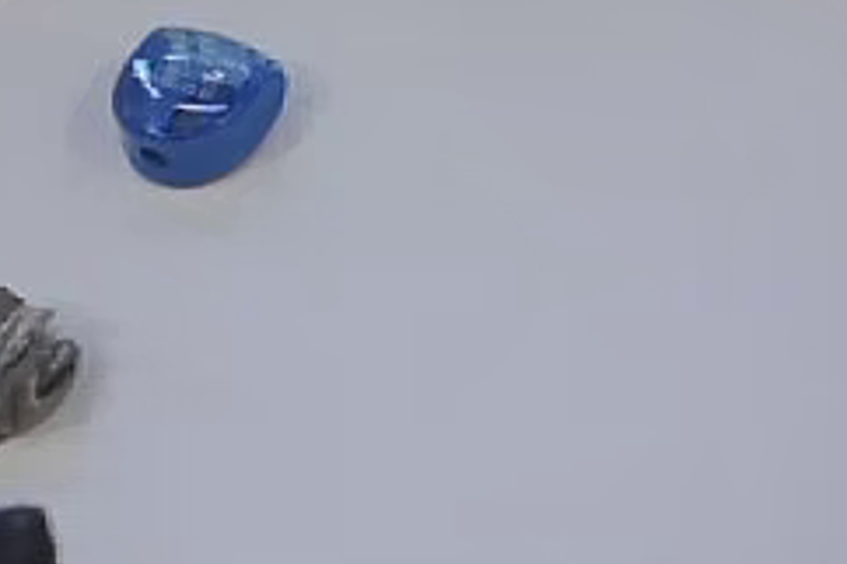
Give me the width of the blue pencil sharpener, please.
[a] 24mm [b] 58mm [c] 37mm [d] 90mm
c
